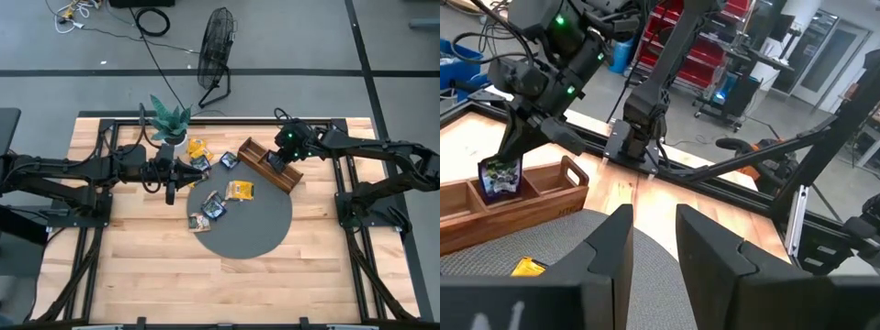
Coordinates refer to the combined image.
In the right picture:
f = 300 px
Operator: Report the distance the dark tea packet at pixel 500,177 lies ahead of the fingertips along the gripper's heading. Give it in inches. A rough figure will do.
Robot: About 11 inches.
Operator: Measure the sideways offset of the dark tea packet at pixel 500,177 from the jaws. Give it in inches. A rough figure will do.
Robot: 7 inches to the left.
